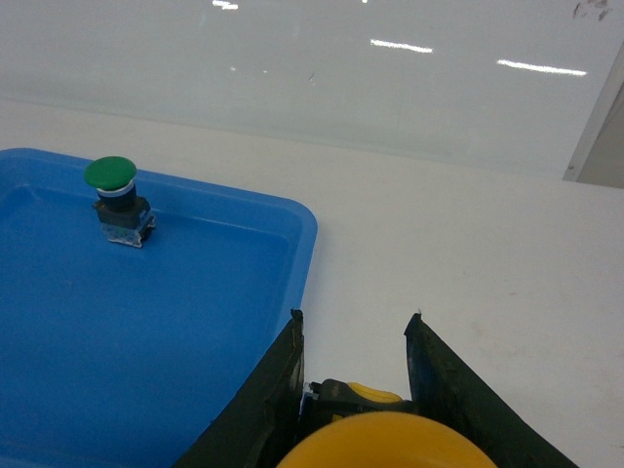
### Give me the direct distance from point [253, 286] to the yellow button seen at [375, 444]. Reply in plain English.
Straight-line distance, point [253, 286] to the yellow button seen at [375, 444]: 28.0 cm.

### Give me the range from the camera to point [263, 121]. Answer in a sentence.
Looking through the camera, point [263, 121] is about 51.0 cm away.

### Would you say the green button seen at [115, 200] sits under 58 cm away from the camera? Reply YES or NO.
YES.

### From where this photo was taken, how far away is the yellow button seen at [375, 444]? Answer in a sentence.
Measured from the camera, the yellow button seen at [375, 444] is 6.1 cm away.

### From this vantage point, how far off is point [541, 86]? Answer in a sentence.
Looking through the camera, point [541, 86] is about 47.9 cm away.

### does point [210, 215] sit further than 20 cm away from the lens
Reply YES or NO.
YES.

